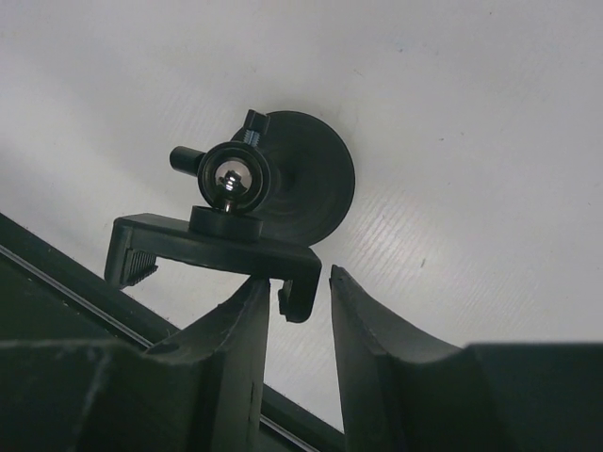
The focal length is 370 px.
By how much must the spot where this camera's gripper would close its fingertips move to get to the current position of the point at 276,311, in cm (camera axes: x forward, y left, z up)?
(17.4, 2.2, -5.3)

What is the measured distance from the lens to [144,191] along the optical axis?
1.051ft

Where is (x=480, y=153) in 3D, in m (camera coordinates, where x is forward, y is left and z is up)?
(0.295, -0.143, 0.062)

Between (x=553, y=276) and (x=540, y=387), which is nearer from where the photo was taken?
(x=540, y=387)

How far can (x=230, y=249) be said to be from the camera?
13.1 cm

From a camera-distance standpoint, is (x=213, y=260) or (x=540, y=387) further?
(x=213, y=260)

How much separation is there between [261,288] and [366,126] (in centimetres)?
21.8

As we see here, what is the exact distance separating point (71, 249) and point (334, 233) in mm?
238

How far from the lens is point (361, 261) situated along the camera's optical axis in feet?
1.02

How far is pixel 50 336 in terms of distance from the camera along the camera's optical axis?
0.34 m

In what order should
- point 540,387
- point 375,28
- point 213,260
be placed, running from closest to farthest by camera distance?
1. point 540,387
2. point 213,260
3. point 375,28

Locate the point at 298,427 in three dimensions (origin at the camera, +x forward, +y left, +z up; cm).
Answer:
(33.4, 0.4, -17.9)

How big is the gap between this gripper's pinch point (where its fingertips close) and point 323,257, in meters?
0.17

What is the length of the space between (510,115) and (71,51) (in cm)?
37.0

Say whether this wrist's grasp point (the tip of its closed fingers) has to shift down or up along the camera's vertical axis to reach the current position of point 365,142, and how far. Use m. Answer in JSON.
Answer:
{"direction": "up", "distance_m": 0.090}

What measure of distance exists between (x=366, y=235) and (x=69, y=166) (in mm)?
269

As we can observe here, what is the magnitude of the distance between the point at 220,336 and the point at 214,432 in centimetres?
2.2

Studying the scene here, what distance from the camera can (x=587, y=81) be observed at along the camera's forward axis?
11.16 inches

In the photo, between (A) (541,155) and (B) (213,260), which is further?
(A) (541,155)

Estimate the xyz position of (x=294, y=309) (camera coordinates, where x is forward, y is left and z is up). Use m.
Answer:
(0.140, 0.003, -0.030)

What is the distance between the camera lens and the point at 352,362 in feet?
0.23

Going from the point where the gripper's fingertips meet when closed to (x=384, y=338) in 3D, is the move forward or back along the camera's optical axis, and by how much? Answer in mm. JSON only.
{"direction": "back", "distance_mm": 72}

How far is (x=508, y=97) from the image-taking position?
0.29m

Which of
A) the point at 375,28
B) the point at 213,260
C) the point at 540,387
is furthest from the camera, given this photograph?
the point at 375,28

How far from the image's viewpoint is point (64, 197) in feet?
1.07

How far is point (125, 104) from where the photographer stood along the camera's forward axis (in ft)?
1.03

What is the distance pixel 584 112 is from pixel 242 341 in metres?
0.33
